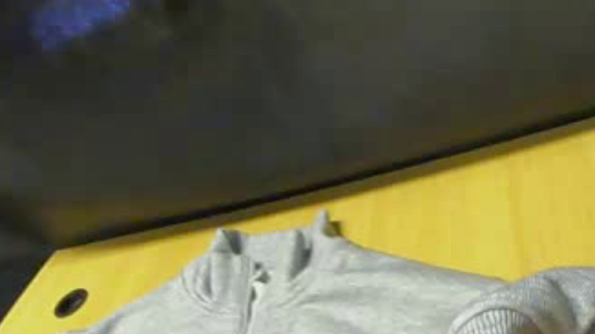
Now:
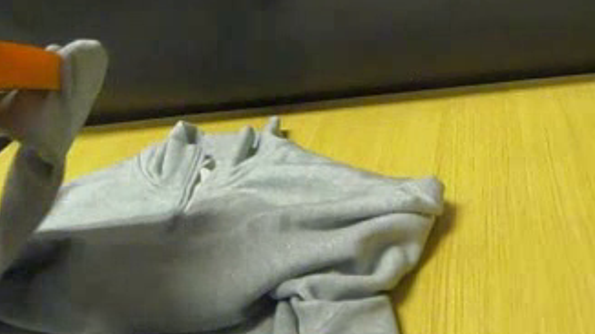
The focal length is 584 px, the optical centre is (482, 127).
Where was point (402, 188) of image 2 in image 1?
[490, 294]
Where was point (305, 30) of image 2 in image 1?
[336, 102]
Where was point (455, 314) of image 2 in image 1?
out of view
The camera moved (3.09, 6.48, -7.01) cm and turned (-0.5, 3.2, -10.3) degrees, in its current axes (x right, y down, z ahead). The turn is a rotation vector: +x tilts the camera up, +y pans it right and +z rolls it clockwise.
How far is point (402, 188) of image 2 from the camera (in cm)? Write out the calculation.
Same point in image 1: (490, 294)
Lens distortion: too large to triangulate
Depth by eye ≈ 43.4 cm
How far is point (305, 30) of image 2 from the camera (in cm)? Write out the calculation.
Same point in image 1: (336, 102)
Lens distortion: too large to triangulate
Depth by eye ≈ 65.4 cm
